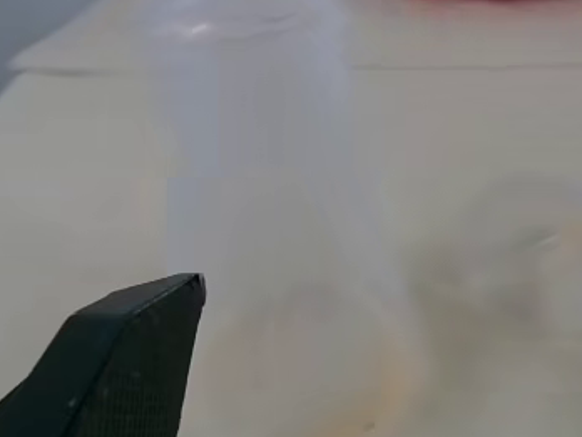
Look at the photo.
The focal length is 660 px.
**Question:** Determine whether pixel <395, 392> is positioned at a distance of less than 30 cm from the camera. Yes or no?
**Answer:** yes

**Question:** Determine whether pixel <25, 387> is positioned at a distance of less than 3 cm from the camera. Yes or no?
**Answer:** no

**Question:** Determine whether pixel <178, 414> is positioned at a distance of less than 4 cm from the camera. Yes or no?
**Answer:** no

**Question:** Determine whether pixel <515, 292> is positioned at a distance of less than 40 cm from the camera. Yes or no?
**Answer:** yes

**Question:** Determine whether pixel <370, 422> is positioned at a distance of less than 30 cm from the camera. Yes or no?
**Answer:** yes

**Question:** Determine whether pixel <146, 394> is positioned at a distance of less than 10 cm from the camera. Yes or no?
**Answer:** yes

